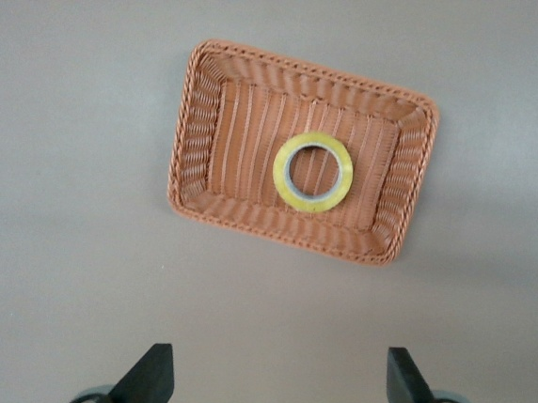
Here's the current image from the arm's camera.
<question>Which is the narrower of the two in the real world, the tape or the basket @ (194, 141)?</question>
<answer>the tape</answer>
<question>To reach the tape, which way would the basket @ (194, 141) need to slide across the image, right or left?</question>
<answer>right</answer>
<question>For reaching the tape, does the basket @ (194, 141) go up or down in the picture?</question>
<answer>down</answer>
